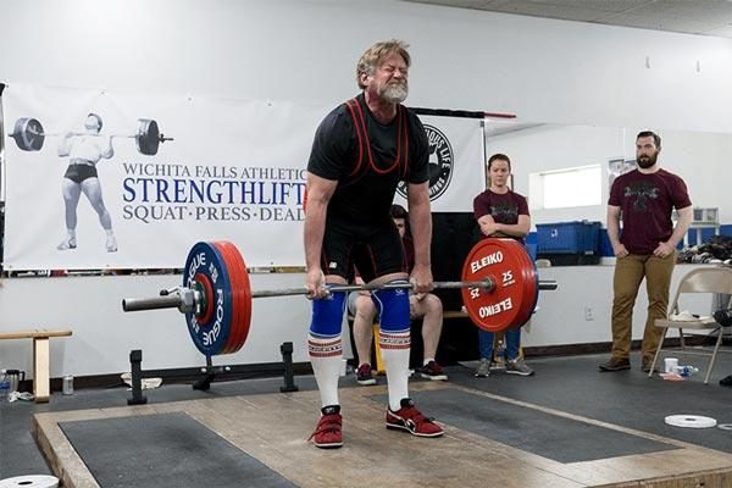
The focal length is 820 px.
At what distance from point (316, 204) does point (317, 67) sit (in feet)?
8.89

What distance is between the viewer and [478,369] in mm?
5008

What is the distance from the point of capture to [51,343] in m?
4.66

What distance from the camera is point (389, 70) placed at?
2779 mm

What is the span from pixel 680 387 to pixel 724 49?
11.3 feet

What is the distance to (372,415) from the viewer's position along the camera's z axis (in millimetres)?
3391

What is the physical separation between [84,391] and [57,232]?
0.91 metres

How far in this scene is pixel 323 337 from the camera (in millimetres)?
2920

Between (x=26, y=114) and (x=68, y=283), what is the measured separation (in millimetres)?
984

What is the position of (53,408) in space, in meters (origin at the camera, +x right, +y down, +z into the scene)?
(-1.58, 0.83, 4.14)

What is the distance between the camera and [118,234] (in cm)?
479

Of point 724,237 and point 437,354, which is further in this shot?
point 724,237

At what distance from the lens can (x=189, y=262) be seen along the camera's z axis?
3.00 meters

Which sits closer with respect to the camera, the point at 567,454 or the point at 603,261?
the point at 567,454

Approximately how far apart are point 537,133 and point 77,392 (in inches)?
141

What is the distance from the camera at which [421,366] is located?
5145mm

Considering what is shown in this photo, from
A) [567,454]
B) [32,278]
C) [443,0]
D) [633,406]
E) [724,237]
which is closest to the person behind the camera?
[567,454]

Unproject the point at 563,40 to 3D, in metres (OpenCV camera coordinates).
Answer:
(1.46, -1.51, 6.07)

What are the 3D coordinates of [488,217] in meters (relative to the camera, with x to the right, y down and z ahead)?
(0.73, -0.16, 4.87)

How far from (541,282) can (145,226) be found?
257 cm

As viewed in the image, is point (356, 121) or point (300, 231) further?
point (300, 231)

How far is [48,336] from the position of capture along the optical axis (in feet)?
14.2

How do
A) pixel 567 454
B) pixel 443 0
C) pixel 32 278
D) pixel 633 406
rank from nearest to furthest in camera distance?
pixel 567 454, pixel 633 406, pixel 32 278, pixel 443 0
